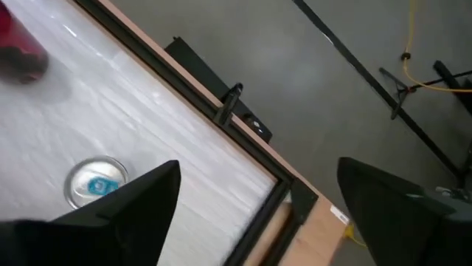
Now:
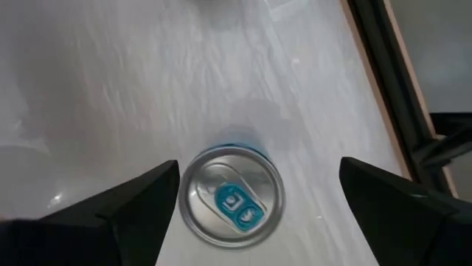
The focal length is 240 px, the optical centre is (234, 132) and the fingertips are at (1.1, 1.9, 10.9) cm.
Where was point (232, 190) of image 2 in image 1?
[97, 180]
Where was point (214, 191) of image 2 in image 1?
[86, 185]
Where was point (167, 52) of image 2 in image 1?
[17, 139]
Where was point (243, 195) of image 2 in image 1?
[104, 181]
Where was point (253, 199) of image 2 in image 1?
[110, 179]
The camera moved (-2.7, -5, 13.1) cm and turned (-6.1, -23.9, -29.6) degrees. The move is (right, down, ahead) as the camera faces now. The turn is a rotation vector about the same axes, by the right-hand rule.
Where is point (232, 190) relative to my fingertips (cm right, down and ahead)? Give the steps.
Same point in image 1: (97, 180)
Lens distortion: small
With the camera's turn undone = (97, 180) rotated by (6.1, 23.9, 29.6) degrees = (207, 110)
Disparity in y = 110 - 190 = -80 px
Pixels from centre = 110 - 132 = -22 px
Depth = (focal length × move down - pixels from centre × move ahead) / disparity = (240 × (-5) - (-22) × 13.1) / (-80) = (-1200 - (-288.2)) / (-80) = -911.8 / (-80) = 11.4 cm
Right of the camera = (x - centre x) × depth / focal length = (232 - 234) × 11.4 / 240 = -0.1 cm
Down from the camera = (y - centre y) × depth / focal length = (190 - 132) × 11.4 / 240 = 2.8 cm
Offset = (right, down, depth) - fingertips = (-0.1, 2.8, 11.4) - (1.1, 1.9, 10.9) = (-1.2, 0.9, 0.5) cm
Between the fingers? yes
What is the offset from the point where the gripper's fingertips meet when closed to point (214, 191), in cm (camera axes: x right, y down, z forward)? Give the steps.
Same point in image 1: (86, 185)
Lens distortion: small
With the camera's turn undone = (86, 185) rotated by (6.1, 23.9, 29.6) degrees = (199, 109)
Disparity in y = 109 - 191 = -82 px
Pixels from centre = 109 - 132 = -23 px
Depth = (focal length × move down - pixels from centre × move ahead) / disparity = (240 × (-5) - (-23) × 13.1) / (-82) = (-1200 - (-301.3)) / (-82) = -898.7 / (-82) = 11.0 cm
Right of the camera = (x - centre x) × depth / focal length = (214 - 234) × 11.0 / 240 = -0.9 cm
Down from the camera = (y - centre y) × depth / focal length = (191 - 132) × 11.0 / 240 = 2.7 cm
Offset = (right, down, depth) - fingertips = (-0.9, 2.7, 11.0) - (1.1, 1.9, 10.9) = (-2.0, 0.8, 0.1) cm
Between the fingers? yes
